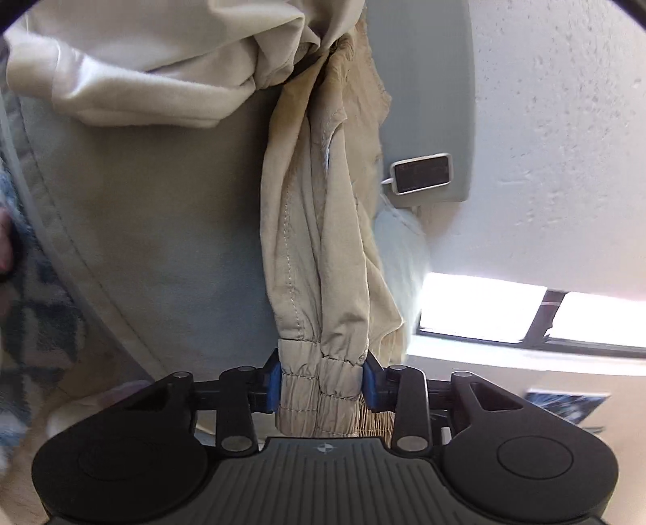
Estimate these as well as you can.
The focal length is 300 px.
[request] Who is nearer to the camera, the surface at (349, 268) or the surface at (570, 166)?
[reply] surface at (349, 268)
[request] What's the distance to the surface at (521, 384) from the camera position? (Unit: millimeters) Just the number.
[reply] 1325
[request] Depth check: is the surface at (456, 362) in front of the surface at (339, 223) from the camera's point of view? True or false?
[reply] False.
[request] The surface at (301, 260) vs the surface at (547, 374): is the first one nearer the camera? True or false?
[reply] True.
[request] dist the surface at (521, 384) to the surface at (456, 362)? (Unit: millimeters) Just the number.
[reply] 479
